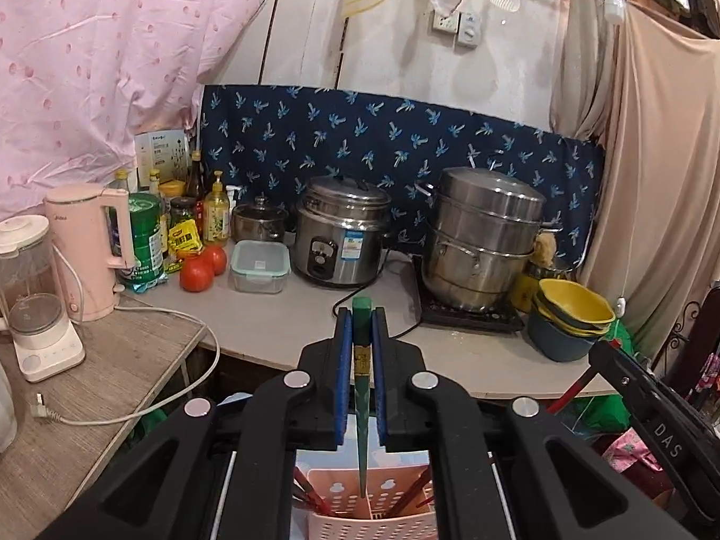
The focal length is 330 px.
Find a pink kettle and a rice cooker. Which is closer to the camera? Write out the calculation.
Pink kettle: at (91, 248), depth ≈ 44.2 cm
Rice cooker: at (342, 232), depth ≈ 78.9 cm
Compare the depths: 44.2 < 78.9
Closer to the camera: pink kettle
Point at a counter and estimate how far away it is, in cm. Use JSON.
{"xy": [276, 317], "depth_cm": 68.4}
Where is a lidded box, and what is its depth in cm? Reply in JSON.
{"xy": [260, 266], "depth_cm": 75.6}
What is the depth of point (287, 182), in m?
1.09
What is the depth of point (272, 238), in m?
0.98
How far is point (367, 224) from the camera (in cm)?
81.1
